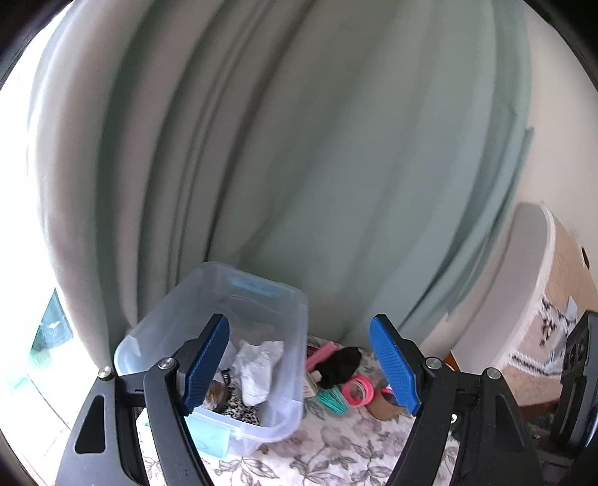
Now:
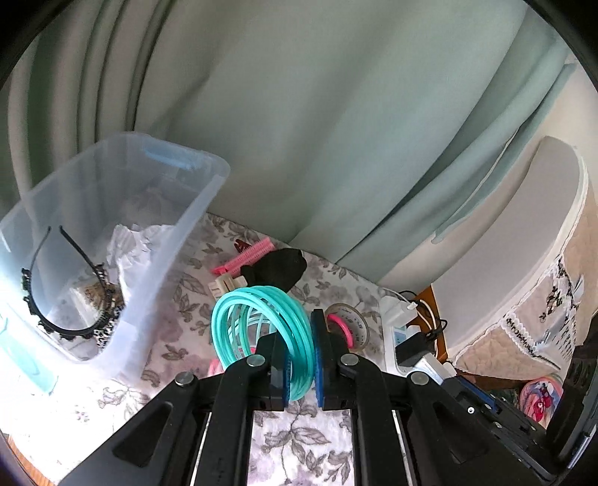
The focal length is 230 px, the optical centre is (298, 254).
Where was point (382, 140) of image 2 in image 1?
[403, 261]
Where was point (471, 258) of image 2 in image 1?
[478, 322]
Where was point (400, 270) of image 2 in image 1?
[425, 346]
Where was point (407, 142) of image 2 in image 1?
[420, 259]
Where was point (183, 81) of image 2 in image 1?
[256, 223]
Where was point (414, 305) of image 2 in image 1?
hidden
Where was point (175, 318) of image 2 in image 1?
hidden
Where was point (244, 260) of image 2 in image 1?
[316, 359]
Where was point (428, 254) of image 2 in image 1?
[445, 329]
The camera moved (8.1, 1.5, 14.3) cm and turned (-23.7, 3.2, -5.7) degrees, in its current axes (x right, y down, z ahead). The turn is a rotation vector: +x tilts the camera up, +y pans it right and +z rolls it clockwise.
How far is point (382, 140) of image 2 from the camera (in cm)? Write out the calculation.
In image 1: (403, 261)
Lens distortion: too large to triangulate
Depth by eye ≈ 27.8 cm
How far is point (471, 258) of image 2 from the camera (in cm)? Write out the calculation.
In image 1: (478, 322)
Lens distortion: too large to triangulate
Depth by eye ≈ 37.0 cm
